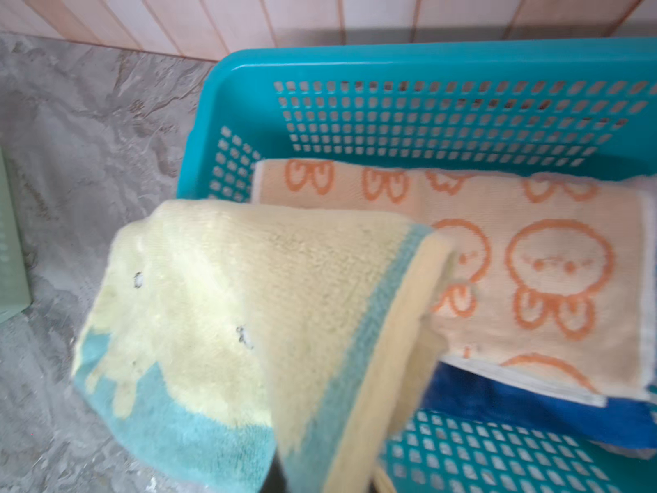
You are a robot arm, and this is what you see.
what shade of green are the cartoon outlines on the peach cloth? The outlines on the peach cloth are orange, not green.
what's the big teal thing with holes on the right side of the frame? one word Basket
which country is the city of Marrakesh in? Morocco
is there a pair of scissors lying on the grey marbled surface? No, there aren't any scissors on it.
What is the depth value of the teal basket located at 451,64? approx. 176 millimetres
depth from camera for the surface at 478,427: approx. 210 millimetres
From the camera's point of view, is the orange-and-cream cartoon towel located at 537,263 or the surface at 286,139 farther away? the surface at 286,139
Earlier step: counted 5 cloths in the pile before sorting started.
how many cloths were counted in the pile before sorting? 5 cloths
